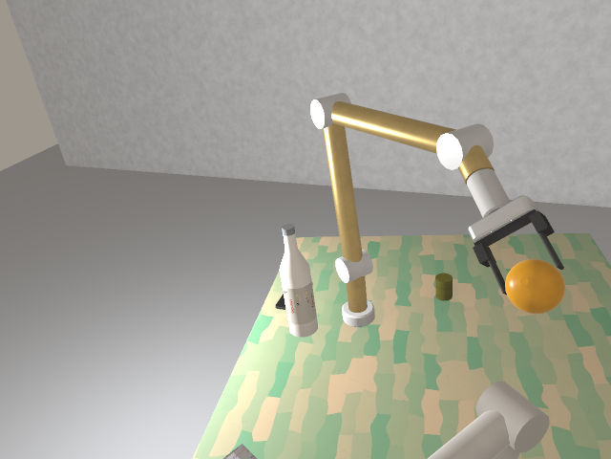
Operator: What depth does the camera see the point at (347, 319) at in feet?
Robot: 4.1
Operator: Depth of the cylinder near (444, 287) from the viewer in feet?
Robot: 4.2
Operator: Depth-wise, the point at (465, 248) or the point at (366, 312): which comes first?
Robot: point at (366, 312)
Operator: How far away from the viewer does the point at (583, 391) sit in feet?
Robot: 3.2
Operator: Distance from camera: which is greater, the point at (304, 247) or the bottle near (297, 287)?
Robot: point at (304, 247)
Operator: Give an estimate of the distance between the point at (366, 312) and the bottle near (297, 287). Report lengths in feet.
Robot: 0.7
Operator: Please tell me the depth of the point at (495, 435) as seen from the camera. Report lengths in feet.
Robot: 1.8
